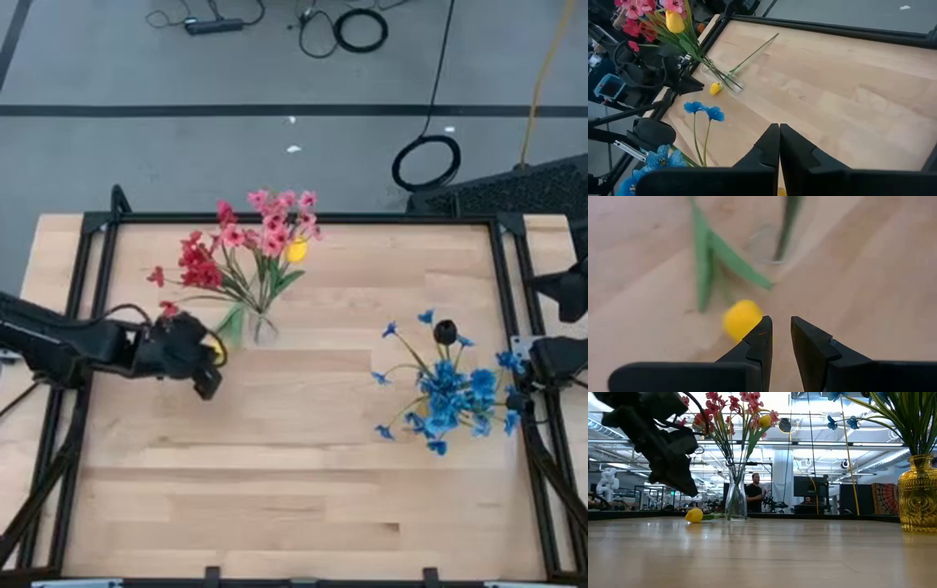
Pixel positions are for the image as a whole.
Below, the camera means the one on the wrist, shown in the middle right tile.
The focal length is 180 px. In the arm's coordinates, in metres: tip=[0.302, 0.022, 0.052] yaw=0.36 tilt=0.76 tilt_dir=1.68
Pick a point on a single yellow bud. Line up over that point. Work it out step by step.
Single yellow bud: at (742, 318)
Where the gripper would land: (760, 339)
Offset right in the image ≈ -0.020 m
Offset up in the image ≈ 0.012 m
Image right, in the arm's axes = (cos(yaw), sin(yaw)) = (cos(0.36), sin(0.36)) = (0.936, 0.352)
Image up, in the arm's axes = (-sin(yaw), cos(yaw)) = (-0.352, 0.936)
Move = offset right × image right + offset up × image up = -0.020 × (0.936, 0.352) + 0.012 × (-0.352, 0.936) = (-0.023, 0.004) m
Target = tip + move = (0.302, 0.022) + (-0.023, 0.004) = (0.279, 0.026) m
Distance to move = √((-0.023)² + 0.004²) = 0.023 m
Already lined up (within 0.02 m)? 0.023 ≥ 0.02, so no
